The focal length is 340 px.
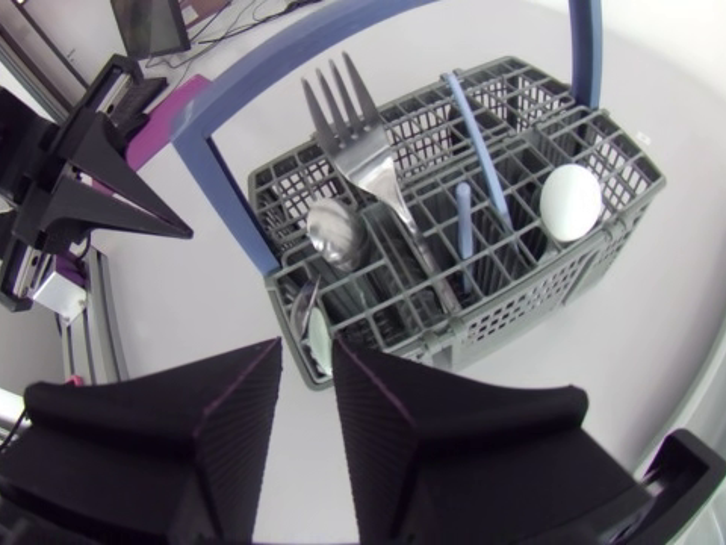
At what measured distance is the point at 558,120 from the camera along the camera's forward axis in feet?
0.54

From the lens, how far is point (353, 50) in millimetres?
495

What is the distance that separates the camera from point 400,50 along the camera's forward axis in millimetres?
458

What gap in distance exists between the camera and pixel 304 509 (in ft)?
0.69

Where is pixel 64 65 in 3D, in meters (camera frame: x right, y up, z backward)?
(-3.471, 2.489, -2.353)

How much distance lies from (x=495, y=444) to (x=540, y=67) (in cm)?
49.8

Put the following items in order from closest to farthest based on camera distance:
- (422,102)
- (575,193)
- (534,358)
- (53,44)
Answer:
(575,193)
(422,102)
(534,358)
(53,44)

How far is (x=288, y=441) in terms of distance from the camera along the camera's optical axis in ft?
0.79

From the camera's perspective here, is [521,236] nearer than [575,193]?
No

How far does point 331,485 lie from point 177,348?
0.20 metres

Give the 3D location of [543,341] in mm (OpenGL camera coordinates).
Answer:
(135, -51, -227)

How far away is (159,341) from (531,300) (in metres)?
0.34

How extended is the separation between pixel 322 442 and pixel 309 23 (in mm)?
253

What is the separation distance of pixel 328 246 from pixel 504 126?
0.12 meters

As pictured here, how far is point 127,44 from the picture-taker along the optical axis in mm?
857

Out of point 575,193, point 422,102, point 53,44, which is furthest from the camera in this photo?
point 53,44

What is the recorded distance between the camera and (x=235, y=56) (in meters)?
0.65

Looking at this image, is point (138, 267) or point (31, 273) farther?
point (138, 267)

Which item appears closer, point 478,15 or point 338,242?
point 338,242

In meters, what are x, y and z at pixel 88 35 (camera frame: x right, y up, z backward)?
(-3.051, 2.758, -2.275)

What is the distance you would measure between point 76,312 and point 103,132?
322 mm

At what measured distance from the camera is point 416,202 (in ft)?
0.53

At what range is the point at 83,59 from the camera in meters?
2.47
